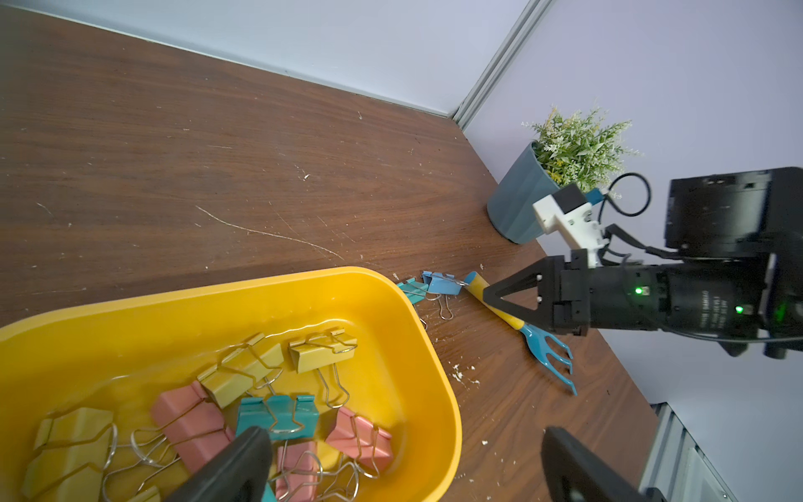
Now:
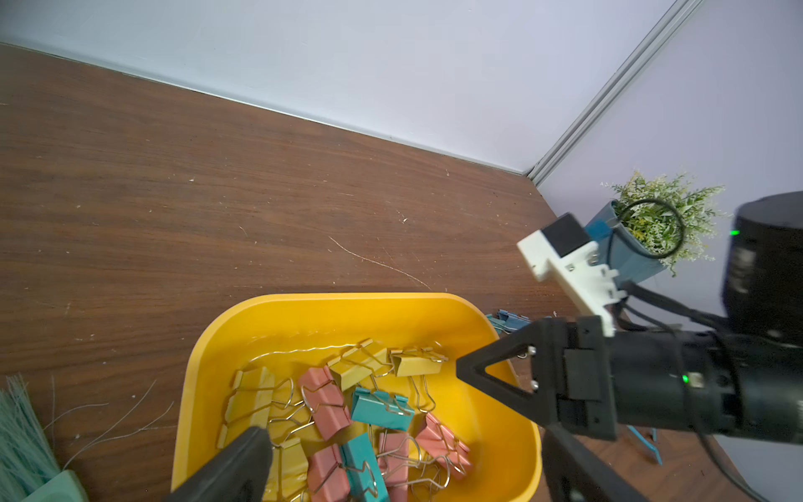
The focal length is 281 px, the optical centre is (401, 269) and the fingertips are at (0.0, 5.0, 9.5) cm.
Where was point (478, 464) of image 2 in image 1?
[399, 450]
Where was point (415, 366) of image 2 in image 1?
[320, 356]
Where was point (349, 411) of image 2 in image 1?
[231, 432]
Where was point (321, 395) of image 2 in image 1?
[183, 425]
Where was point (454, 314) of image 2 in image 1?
[365, 289]
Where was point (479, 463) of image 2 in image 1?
[401, 448]
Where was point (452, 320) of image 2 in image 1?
[363, 296]
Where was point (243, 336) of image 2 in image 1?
[45, 367]
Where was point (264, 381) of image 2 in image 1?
[83, 430]
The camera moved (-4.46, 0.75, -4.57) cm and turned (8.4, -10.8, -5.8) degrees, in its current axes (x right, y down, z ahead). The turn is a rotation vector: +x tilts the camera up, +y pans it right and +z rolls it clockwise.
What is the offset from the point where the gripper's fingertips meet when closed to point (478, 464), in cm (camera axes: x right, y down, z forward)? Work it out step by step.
Same point in image 1: (399, 450)
Lens distortion: small
Corrected for the turn = (399, 450) rotated by (-8.4, 10.8, 5.8) degrees = (432, 519)
Disparity in y = 519 - 464 = 55 px
Pixels from centre = 519 - 269 = 250 px
Depth = (focal length · move down - pixels from centre · move ahead) / disparity = (281 · 0.75 - 250 · (-4.57)) / 55 = (210.75 - (-1142.5)) / 55 = 1353.25 / 55 = 24.6 cm
Right of the camera ≈ 6.6 cm
Down from the camera ≈ 15.9 cm
From the fingertips = (right, down, depth) - fingertips = (6.6, 15.9, 24.6) - (0.0, 5.0, 9.5) = (6.6, 10.9, 15.1) cm
Would the fingertips close on that exact spot? no
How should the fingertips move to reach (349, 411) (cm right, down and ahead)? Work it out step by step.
Same point in image 1: (231, 432)
Lens distortion: small
Corrected for the turn = (231, 432) rotated by (-8.4, 10.8, 5.8) degrees = (268, 456)
Disparity in x = 268 - 349 = -81 px
Pixels from centre = 268 - 401 = -133 px
Depth = (focal length · move right - pixels from centre · move ahead) / disparity = (281 · (-4.46) - (-133) · (-4.57)) / (-81) = (-1253.26 - 607.81) / (-81) = -1861.07 / (-81) = 23.0 cm
Right of the camera ≈ -4.3 cm
Down from the camera ≈ 10.8 cm
From the fingertips = (right, down, depth) - fingertips = (-4.3, 10.8, 23.0) - (0.0, 5.0, 9.5) = (-4.3, 5.8, 13.5) cm
Would the fingertips close on that exact spot? no
